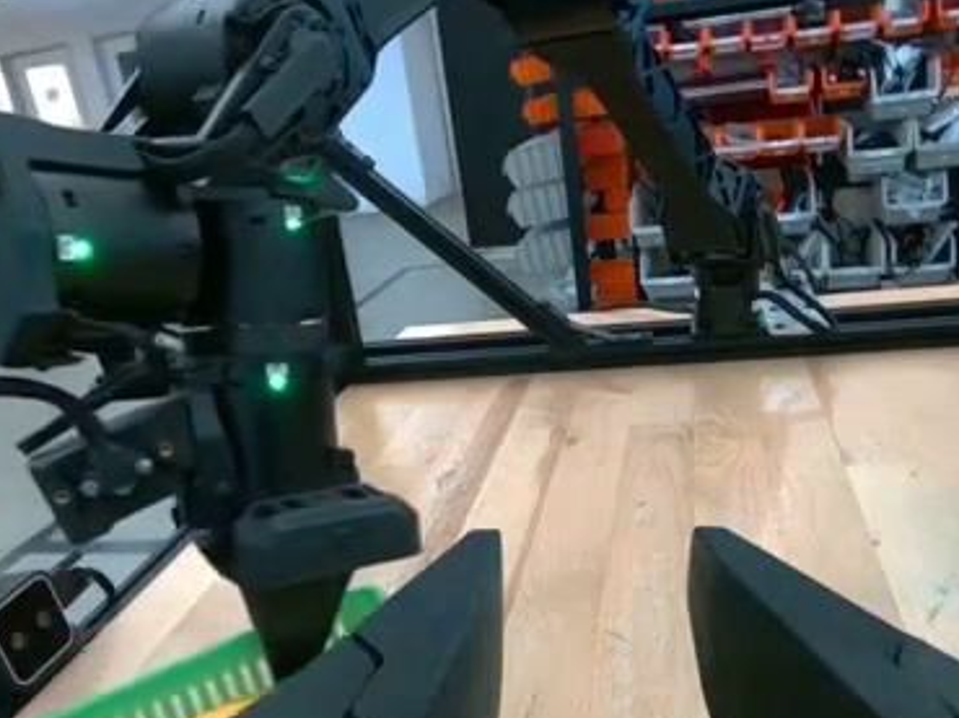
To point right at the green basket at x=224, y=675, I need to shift 12.8 cm left and 16.1 cm down.
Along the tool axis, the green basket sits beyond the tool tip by 18.4 cm.
